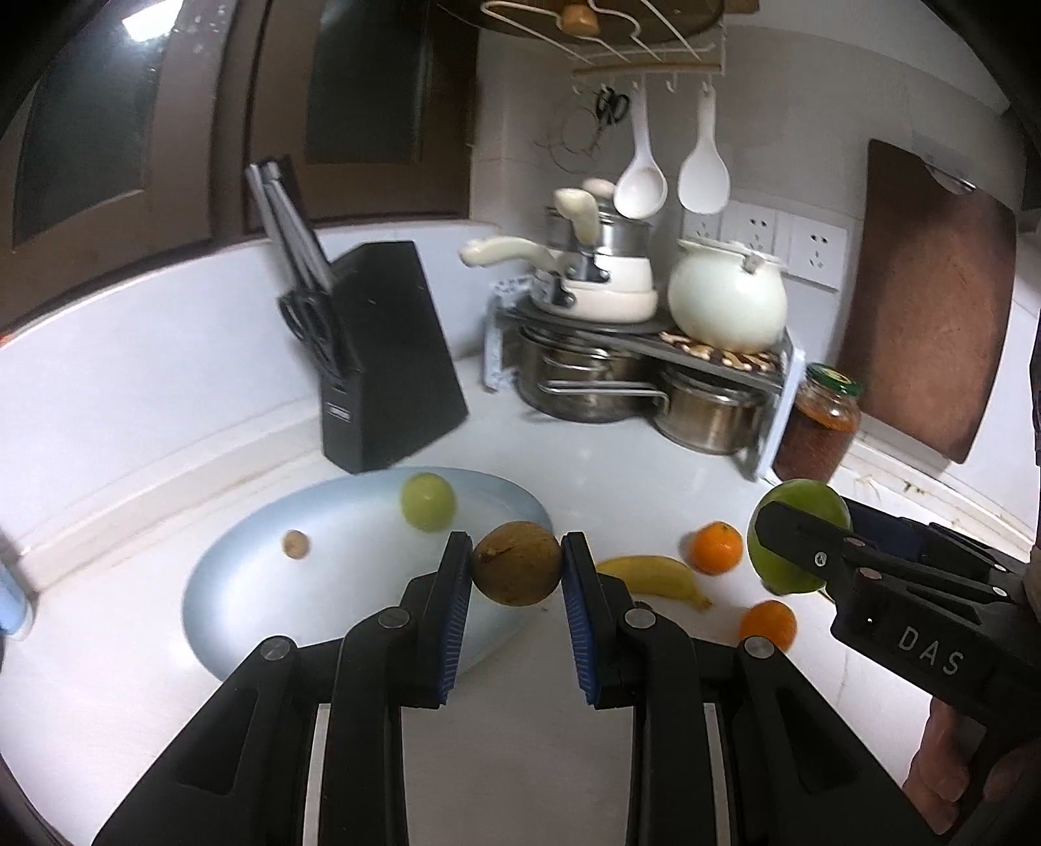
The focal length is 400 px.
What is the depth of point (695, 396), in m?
0.45
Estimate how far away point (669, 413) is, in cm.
48.8
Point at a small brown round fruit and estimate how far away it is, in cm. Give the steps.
Position in the image: (514, 565)
Edges: (516, 521), (516, 606)
Apparent span = 606 − 521 = 85 px
Actual span ≈ 2.5 cm
Depth = focal length × actual span ÷ apparent span = 400 × 2.5 ÷ 85 = 11.8 cm
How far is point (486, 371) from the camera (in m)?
0.57
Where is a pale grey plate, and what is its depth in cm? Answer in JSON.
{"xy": [247, 591], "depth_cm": 25.3}
